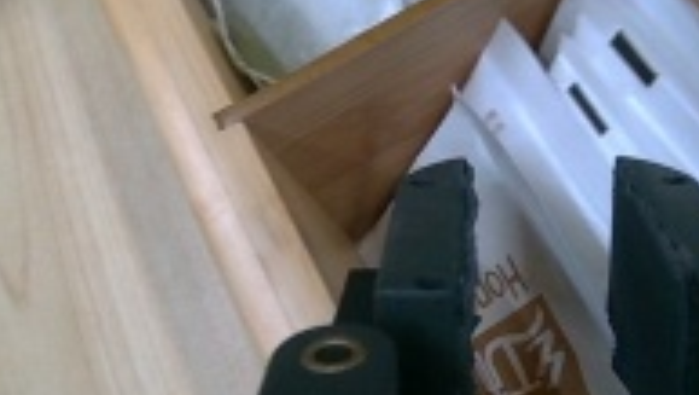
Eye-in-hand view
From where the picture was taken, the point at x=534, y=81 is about 12.6 cm away.
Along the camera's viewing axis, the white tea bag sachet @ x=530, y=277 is 12.5 cm out.
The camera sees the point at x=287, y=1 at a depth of 14.1 cm.
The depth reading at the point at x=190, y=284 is 19.7 cm.
